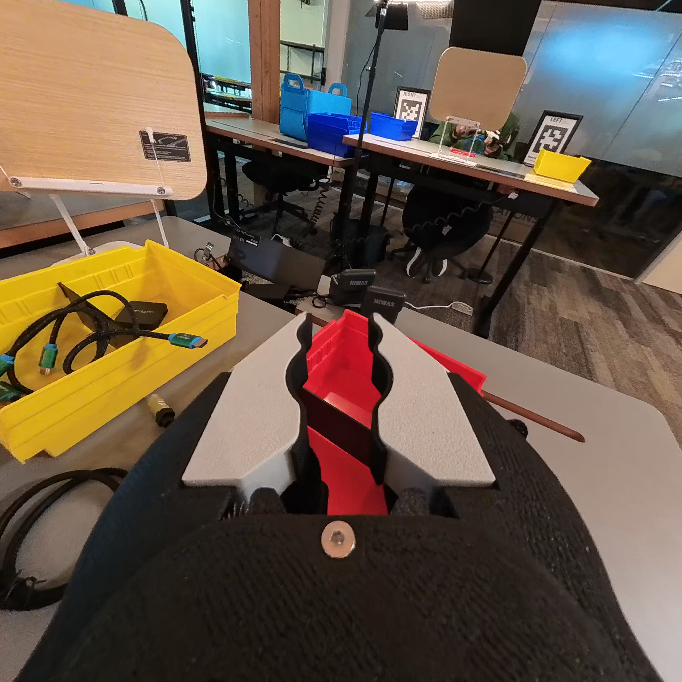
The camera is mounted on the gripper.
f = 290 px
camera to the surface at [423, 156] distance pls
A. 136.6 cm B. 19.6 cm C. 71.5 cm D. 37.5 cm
A
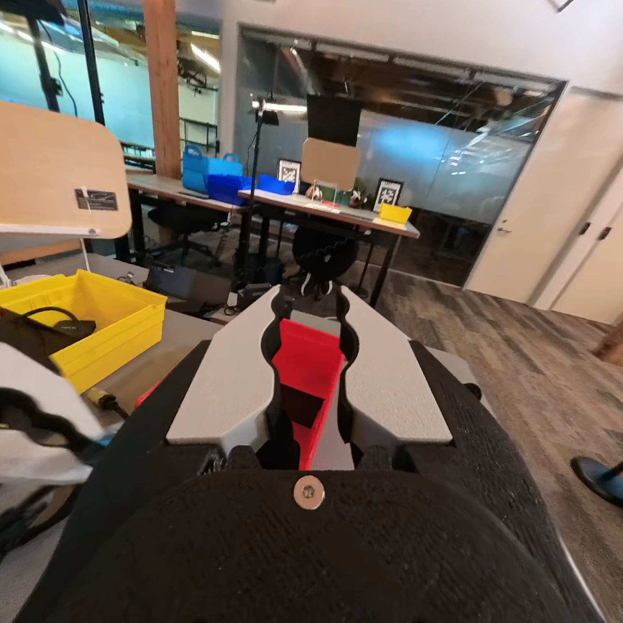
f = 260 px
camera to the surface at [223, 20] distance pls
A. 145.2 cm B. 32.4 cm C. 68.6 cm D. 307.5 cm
D
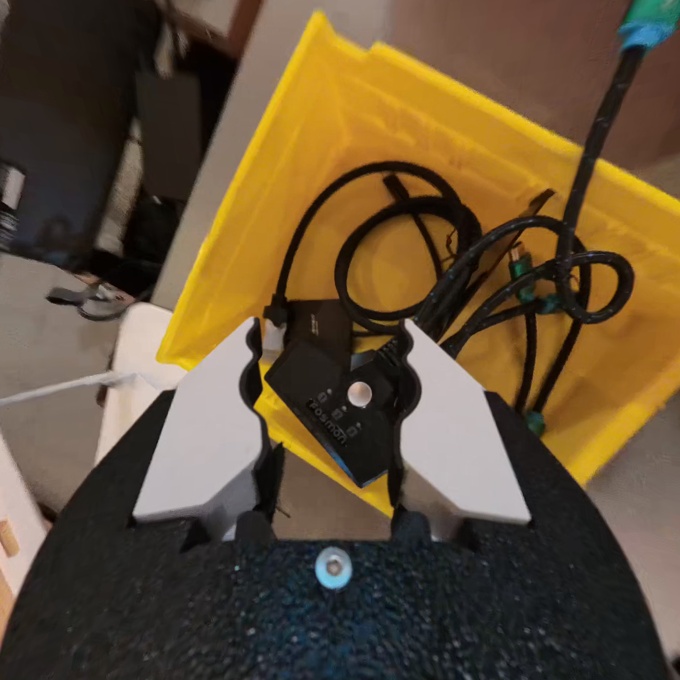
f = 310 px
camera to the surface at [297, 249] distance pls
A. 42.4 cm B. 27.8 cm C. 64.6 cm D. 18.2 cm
B
